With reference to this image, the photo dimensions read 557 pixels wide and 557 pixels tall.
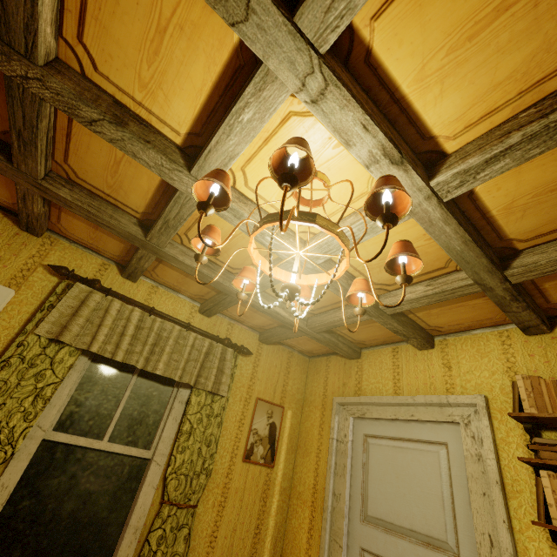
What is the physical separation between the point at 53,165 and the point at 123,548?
2.84 metres

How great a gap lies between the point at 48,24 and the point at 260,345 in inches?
123

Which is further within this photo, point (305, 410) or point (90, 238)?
point (305, 410)

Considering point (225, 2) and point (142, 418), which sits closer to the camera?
point (225, 2)

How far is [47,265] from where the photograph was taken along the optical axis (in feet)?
7.89

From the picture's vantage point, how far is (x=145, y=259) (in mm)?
2377

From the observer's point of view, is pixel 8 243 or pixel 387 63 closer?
pixel 387 63

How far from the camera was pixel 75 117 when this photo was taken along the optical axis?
1.34 metres

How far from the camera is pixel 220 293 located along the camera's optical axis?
283cm

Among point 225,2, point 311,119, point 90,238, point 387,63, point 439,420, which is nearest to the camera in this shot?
point 225,2

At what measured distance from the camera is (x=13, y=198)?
7.28 feet

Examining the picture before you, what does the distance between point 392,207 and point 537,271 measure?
1.23 metres

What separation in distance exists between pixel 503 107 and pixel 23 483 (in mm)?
3549

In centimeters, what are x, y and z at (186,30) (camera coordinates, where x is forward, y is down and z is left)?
(107, -96, 35)

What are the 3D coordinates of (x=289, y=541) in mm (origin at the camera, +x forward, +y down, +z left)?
(2859, 2703, -112)

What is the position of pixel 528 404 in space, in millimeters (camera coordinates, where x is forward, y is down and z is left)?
(1788, 807, -1606)

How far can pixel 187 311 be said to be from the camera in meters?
3.06

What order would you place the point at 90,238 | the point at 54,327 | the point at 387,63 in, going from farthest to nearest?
1. the point at 90,238
2. the point at 54,327
3. the point at 387,63

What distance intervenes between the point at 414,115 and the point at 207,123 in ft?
3.09

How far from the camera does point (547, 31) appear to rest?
89 centimetres

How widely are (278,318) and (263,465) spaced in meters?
1.63

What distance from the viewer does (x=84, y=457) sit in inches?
88.0

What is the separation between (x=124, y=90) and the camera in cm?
132
